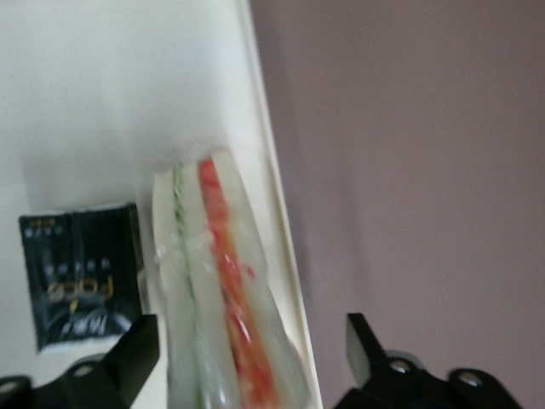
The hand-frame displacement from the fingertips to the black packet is 9.0 cm to the left, 2.6 cm up and 1.5 cm forward.
